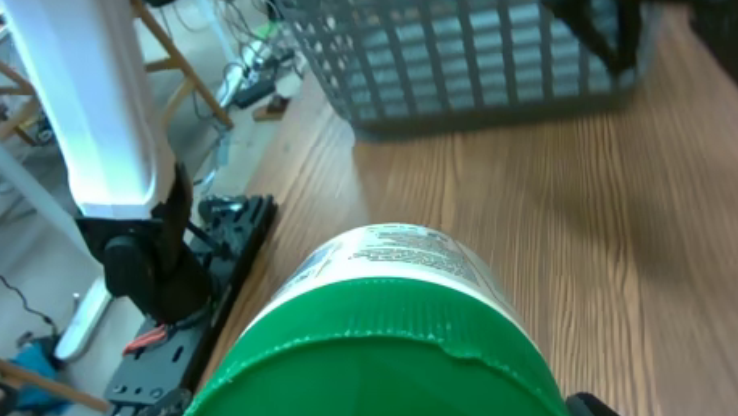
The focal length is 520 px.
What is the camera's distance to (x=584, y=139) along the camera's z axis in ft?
1.798

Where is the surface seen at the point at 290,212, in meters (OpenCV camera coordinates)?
(-0.086, 0.005, 0.587)

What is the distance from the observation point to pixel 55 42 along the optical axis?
12.53 inches

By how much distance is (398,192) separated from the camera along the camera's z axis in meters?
0.565

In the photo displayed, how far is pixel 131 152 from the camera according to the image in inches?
14.29

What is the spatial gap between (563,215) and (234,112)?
2.150 meters

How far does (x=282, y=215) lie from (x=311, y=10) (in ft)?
0.708

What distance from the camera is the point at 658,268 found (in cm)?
41.5

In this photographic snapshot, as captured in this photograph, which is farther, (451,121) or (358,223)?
(451,121)

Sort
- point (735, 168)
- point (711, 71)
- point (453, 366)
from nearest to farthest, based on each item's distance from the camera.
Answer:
point (453, 366) → point (735, 168) → point (711, 71)

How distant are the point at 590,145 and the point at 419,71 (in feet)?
0.641

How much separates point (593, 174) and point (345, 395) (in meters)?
0.496

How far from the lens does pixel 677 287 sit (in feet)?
1.309

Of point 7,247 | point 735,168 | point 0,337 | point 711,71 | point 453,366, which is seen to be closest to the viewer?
point 453,366

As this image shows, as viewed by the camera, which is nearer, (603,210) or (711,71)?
(603,210)

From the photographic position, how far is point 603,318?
39.7 cm

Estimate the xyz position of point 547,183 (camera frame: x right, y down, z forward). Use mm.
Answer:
(179, -25, 517)

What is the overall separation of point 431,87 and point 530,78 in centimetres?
10.5

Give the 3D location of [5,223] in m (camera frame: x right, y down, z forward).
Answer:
(-1.600, 0.070, 2.371)

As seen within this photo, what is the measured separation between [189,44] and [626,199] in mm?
3027

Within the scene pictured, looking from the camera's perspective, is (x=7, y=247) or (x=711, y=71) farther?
(x=7, y=247)

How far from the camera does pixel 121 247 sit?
38.9cm

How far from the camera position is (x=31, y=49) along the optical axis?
320mm
